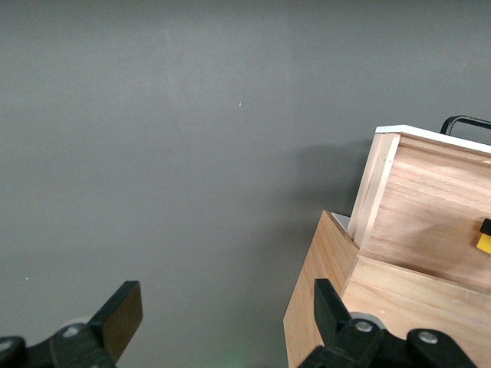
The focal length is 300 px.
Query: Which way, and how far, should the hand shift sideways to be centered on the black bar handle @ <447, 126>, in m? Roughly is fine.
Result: right: 0.27
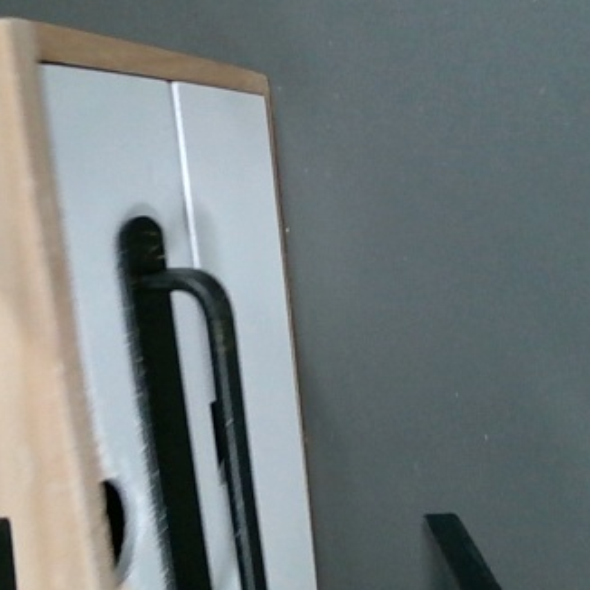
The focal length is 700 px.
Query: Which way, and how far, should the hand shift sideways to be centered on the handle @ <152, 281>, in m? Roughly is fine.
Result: left: 0.03
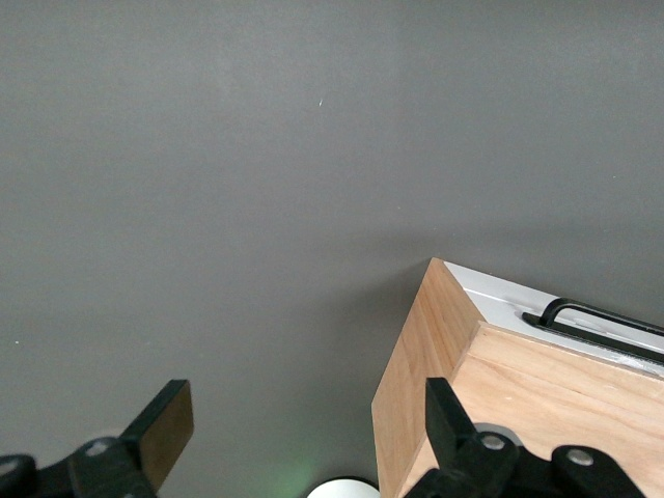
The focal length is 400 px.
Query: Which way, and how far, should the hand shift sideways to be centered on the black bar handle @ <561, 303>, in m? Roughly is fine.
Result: right: 0.24
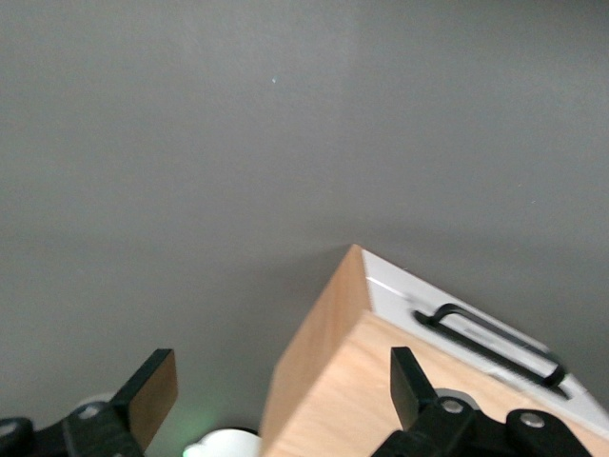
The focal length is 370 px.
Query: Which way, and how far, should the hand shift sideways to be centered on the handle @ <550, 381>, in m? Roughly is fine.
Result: right: 0.29
